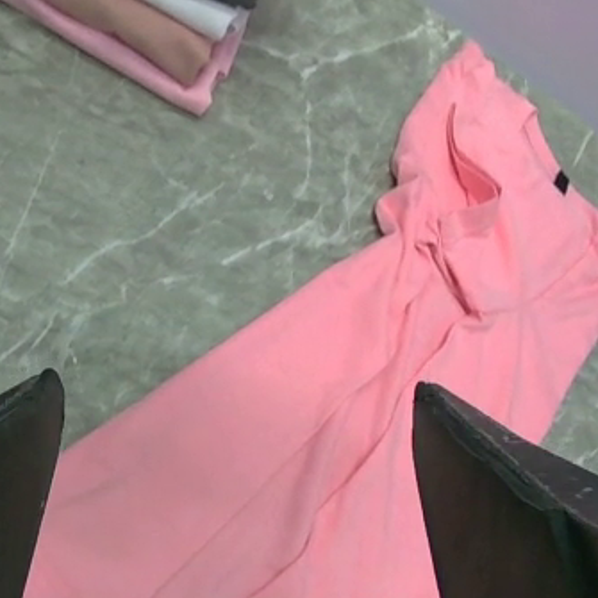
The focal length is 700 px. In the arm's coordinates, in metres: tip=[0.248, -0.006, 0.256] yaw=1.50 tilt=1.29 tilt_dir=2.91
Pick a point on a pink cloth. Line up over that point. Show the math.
Pink cloth: at (232, 575)
Going straight down, the gripper lands at: (16, 499)
Gap right in the picture ≈ 0.122 m
Gap up in the picture ≈ -0.034 m
Picture right, in the arm's axes = (cos(yaw), sin(yaw)) = (cos(1.50), sin(1.50)) = (0.071, 0.997)
Picture up, in the arm's axes = (-sin(yaw), cos(yaw)) = (-0.997, 0.071)
Move = gap right × picture right + gap up × picture up = 0.122 × (0.071, 0.997) + (-0.034) × (-0.997, 0.071) = (0.043, 0.119) m
Target = tip + move = (0.248, -0.006) + (0.043, 0.119) = (0.291, 0.113) m
Length of the move = √(0.043² + 0.119²) = 0.127 m
Lined up before the move (within 0.02 m)? 0.127 ≥ 0.02, so no
